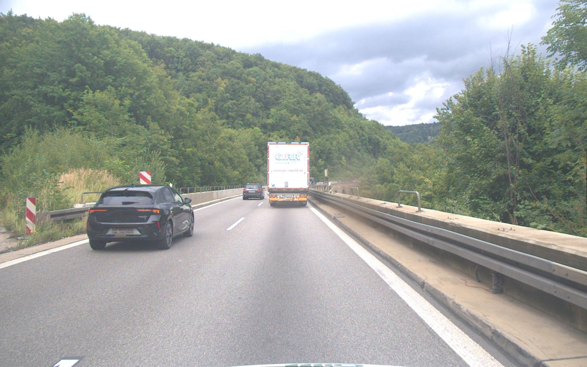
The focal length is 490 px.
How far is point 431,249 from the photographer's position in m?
9.16

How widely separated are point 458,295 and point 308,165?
23.3 m

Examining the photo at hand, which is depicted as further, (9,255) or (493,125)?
(493,125)

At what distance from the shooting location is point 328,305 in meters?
6.50

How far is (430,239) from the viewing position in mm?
8622

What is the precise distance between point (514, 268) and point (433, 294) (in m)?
1.47

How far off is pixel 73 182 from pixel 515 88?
61.2ft

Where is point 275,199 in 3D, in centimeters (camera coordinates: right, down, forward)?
(-135, 110, 2979)

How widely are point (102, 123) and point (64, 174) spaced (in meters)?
17.5

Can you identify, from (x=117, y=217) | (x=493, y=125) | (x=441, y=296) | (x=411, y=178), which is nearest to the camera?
(x=441, y=296)

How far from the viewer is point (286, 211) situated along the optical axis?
94.8 feet

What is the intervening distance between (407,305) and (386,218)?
605 cm

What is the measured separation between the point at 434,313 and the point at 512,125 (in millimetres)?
12521

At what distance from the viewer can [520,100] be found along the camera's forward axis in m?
16.5

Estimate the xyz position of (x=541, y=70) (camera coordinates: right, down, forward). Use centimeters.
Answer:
(855, -369, 1736)

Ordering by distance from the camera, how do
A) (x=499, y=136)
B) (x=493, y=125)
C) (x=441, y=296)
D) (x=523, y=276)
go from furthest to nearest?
(x=493, y=125)
(x=499, y=136)
(x=441, y=296)
(x=523, y=276)

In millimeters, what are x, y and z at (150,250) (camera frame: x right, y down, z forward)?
(-3015, 1351, 10059)

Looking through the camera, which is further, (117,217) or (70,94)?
(70,94)

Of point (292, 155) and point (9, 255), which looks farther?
point (292, 155)

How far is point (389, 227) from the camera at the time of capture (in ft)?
39.7

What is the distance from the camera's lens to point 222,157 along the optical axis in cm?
7668

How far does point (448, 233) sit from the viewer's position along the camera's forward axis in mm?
7729

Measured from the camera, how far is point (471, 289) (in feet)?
21.6
